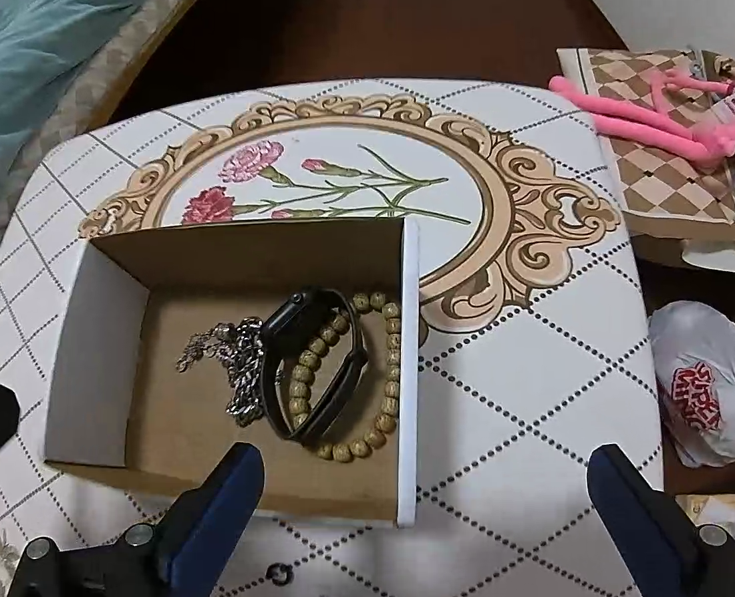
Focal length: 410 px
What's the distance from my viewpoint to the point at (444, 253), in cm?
23.5 centimetres.
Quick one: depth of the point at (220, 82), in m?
1.036 metres.
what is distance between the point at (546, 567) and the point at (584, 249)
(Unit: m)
0.185 metres.
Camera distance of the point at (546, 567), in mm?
161 millimetres.
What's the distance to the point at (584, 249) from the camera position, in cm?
22.6 centimetres.
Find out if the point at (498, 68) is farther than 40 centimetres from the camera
Yes.
